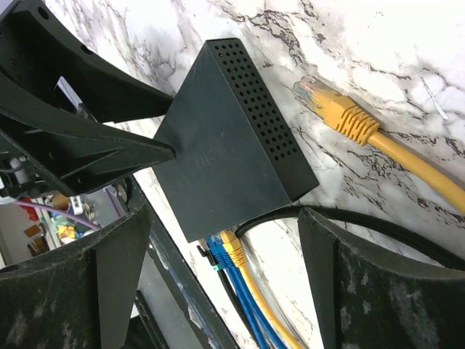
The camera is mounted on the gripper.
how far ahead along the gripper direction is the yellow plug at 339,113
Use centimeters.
Something like 2.0 cm.
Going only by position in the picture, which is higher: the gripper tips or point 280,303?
The gripper tips are higher in the picture.
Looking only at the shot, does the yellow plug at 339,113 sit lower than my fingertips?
No.
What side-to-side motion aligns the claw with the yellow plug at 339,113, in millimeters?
About 52 mm right.
